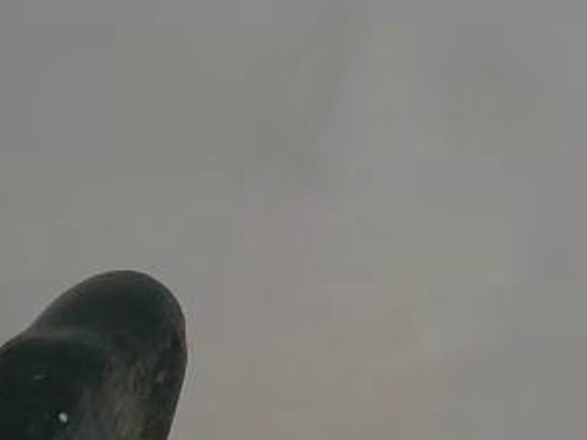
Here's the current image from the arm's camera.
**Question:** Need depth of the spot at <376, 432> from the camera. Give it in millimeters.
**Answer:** It's about 248 mm away.

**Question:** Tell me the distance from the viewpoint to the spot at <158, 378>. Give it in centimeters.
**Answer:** 9.5 cm from the camera.

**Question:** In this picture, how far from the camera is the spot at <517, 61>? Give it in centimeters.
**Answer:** That's 17.1 cm.

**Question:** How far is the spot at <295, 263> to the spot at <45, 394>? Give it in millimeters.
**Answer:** Around 137 mm, point to point.

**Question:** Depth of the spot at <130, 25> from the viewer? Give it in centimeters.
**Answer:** The camera is 16.4 cm from the spot at <130, 25>.

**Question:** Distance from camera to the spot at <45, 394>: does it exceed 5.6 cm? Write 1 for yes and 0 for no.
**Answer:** 1

